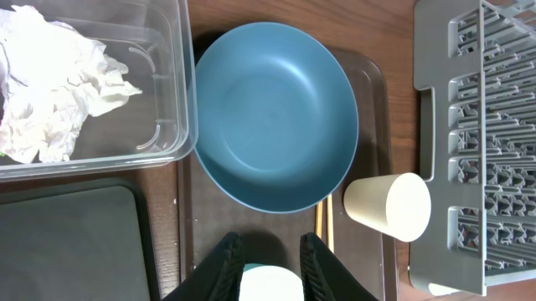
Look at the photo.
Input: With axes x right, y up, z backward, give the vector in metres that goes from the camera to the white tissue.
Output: -0.176, 0.057, -0.227
